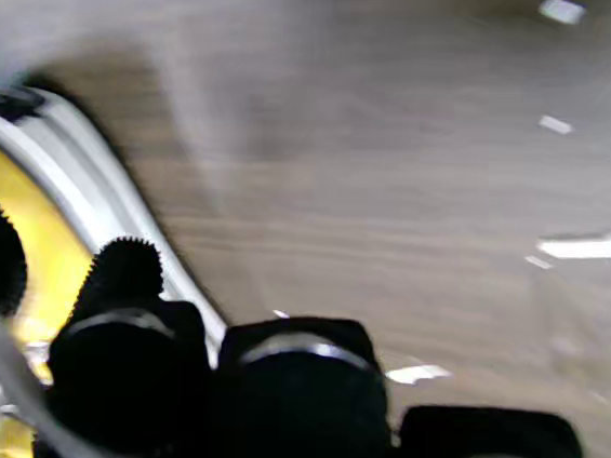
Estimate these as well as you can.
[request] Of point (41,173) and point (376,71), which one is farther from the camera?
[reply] point (41,173)
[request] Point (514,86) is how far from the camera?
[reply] 163 mm
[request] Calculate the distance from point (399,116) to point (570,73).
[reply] 43 mm
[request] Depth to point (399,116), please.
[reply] 180 mm
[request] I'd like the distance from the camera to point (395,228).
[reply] 206 mm
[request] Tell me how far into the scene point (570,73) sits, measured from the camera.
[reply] 157 mm
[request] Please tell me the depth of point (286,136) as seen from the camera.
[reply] 200 mm
